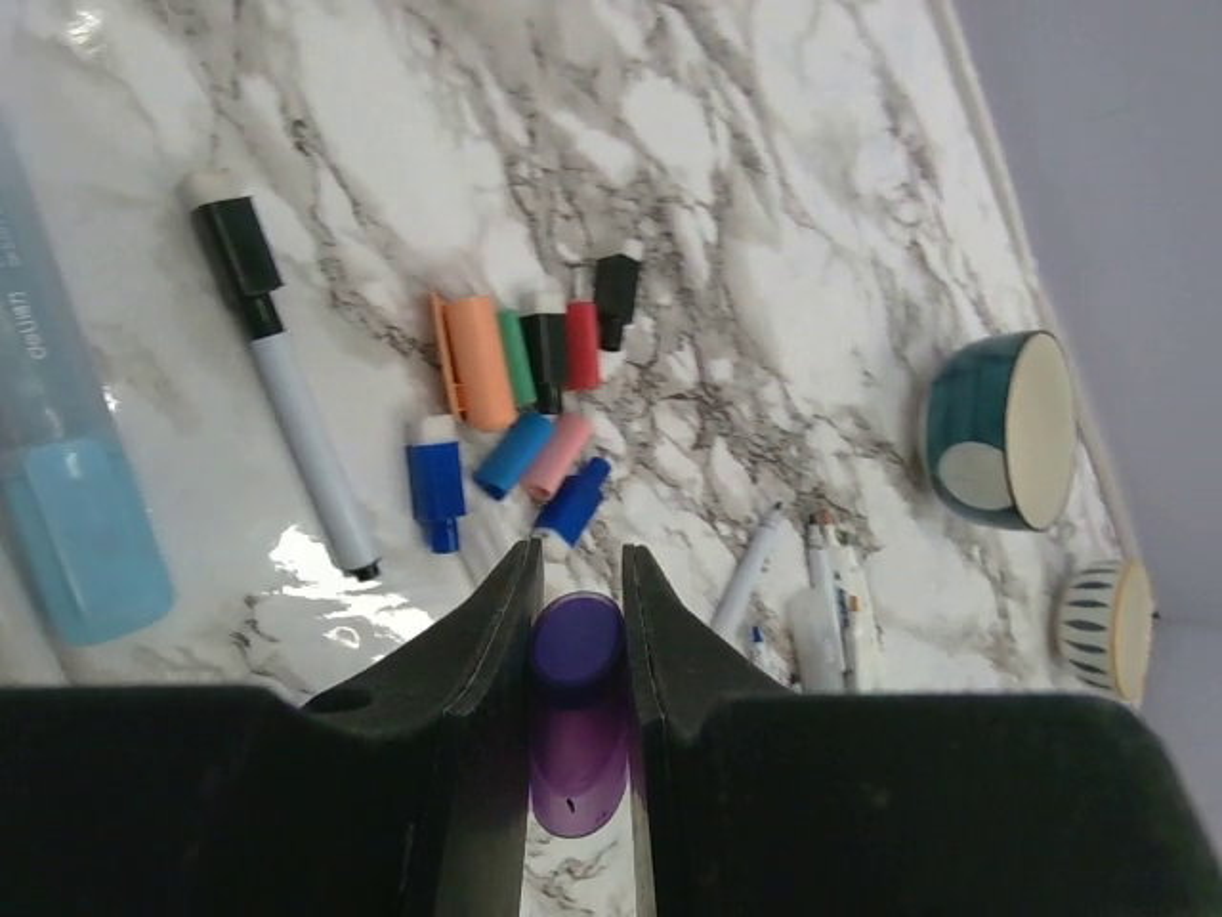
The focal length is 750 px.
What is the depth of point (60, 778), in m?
0.031
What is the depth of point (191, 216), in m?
0.184
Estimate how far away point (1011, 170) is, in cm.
55.0
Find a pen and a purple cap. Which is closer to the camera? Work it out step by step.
Pen: at (226, 228), depth ≈ 17.7 cm
Purple cap: at (579, 698), depth ≈ 11.1 cm
Depths: 11.1 < 17.7
Answer: purple cap
